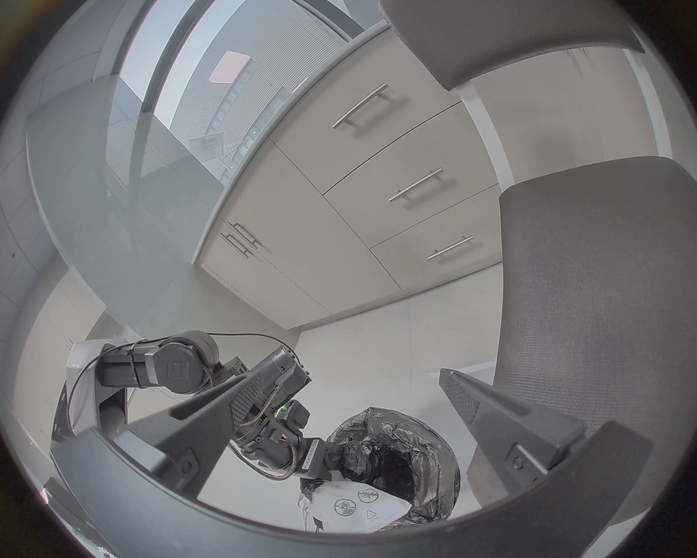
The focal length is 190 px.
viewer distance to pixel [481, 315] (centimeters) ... 53
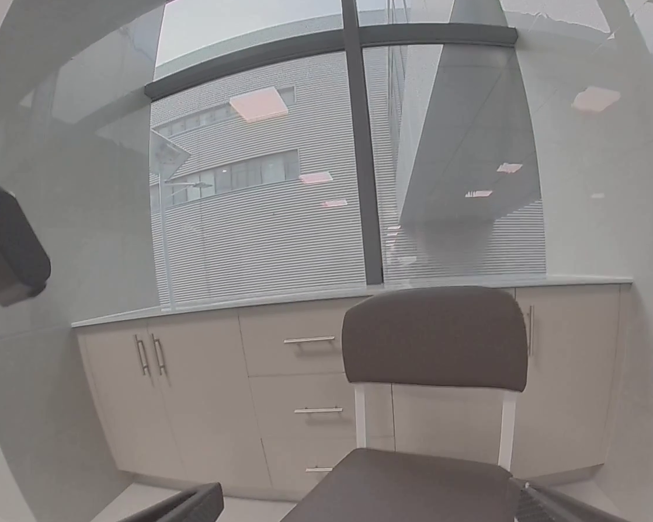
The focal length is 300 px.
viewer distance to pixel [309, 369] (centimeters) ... 86
